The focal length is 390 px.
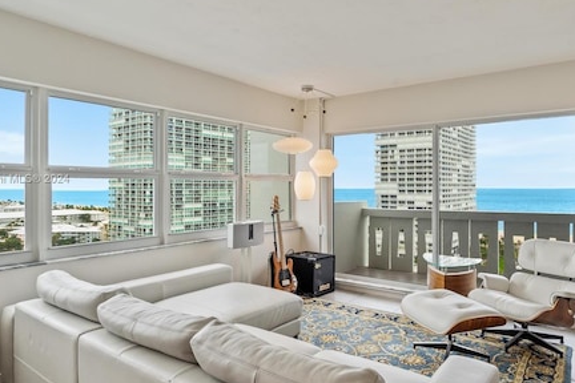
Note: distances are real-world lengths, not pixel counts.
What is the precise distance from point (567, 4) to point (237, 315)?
309 centimetres

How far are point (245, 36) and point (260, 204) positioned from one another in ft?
7.73

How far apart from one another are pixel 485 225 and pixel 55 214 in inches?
166

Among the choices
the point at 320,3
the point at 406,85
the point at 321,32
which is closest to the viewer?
the point at 320,3

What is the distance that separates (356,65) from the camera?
3805 mm

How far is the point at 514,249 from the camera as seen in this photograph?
4.07m

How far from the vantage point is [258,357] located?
131 centimetres

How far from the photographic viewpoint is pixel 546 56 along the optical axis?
3.34 metres

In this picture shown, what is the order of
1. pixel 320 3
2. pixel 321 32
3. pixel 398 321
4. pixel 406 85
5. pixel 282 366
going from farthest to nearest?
pixel 406 85
pixel 398 321
pixel 321 32
pixel 320 3
pixel 282 366

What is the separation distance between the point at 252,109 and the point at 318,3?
2.31 meters

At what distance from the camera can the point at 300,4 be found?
2.55 meters

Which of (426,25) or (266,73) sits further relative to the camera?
(266,73)

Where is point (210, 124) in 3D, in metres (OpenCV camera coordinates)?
(-0.84, -0.76, 4.41)

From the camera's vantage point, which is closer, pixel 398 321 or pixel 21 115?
pixel 21 115

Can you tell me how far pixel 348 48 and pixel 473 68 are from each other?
4.75 ft

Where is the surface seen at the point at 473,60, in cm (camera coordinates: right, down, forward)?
(180, -127, 353)

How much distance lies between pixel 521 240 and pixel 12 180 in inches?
184

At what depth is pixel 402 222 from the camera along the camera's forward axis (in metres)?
5.08

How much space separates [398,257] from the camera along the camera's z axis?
202 inches

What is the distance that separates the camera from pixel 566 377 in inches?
100

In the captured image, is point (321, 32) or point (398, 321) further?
point (398, 321)

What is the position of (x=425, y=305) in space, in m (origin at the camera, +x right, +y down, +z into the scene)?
(1.06, 0.87, 2.90)

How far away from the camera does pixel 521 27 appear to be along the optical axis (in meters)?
2.75
